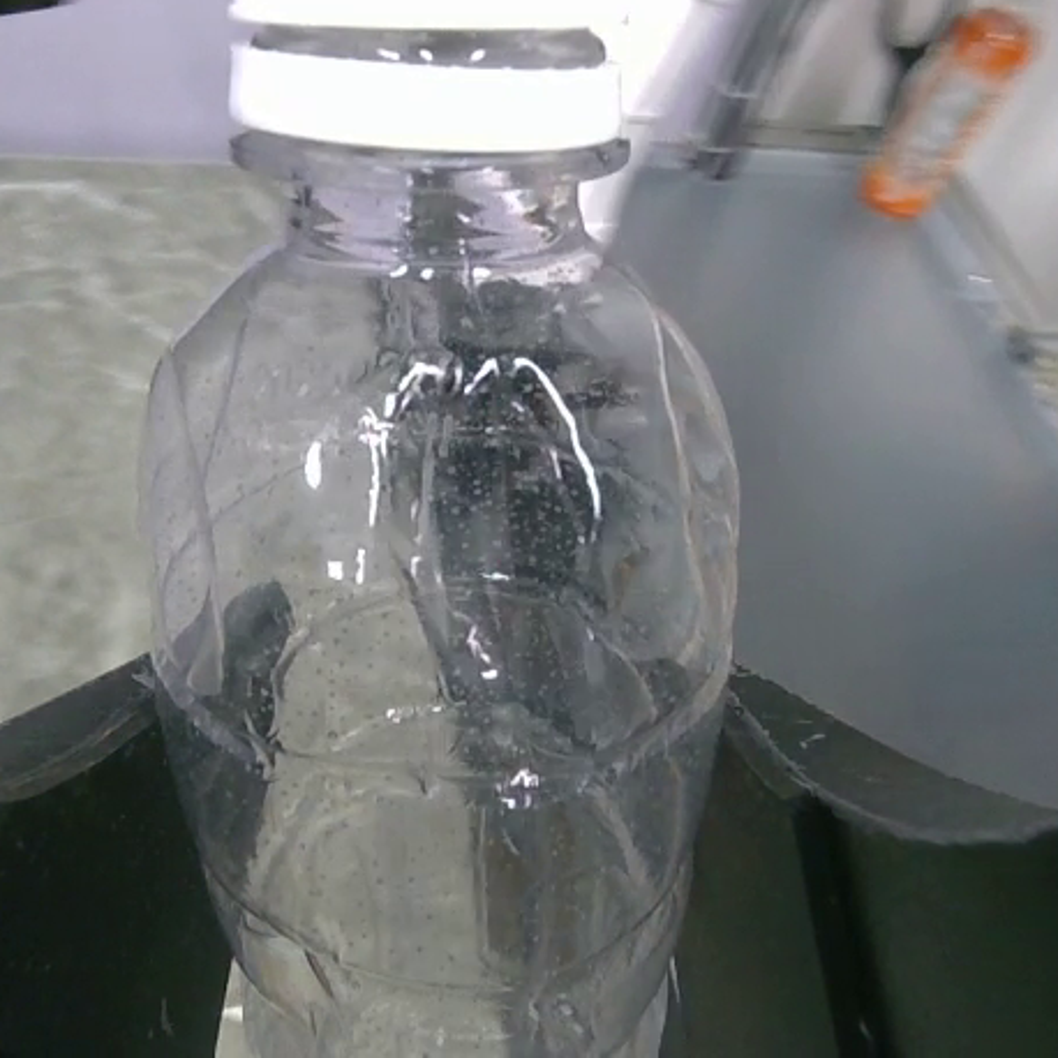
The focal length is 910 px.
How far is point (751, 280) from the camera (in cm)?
75.4
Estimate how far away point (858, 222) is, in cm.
83.1
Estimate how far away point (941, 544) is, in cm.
63.5
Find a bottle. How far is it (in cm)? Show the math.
Position in the image: (992, 42)
Endpoints: (931, 63), (994, 106)
Span in pixels = √((994 − 931)² + (106 − 63)²) = 76 px
Actual span ≈ 6.3 cm
Distance = focal length × actual span / span in pixels = 910 × 6.3 / 76 = 75.4 cm
